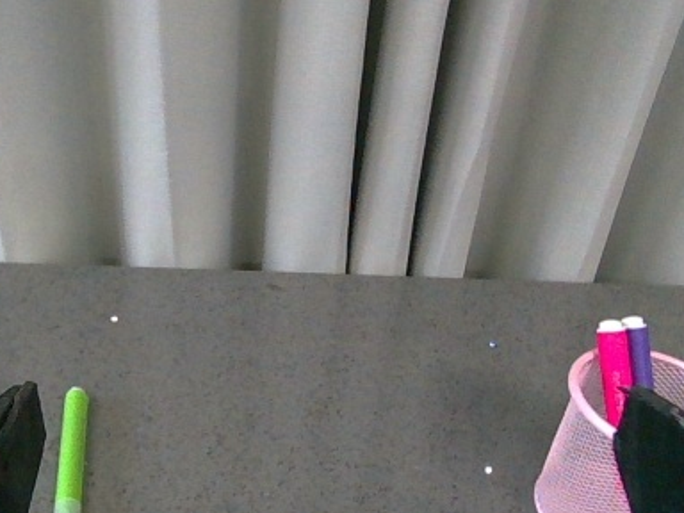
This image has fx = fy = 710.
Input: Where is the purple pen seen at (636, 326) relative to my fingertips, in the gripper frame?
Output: right 0.191 m, down 0.145 m and forward 0.228 m
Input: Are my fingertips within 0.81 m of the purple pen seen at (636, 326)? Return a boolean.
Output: true
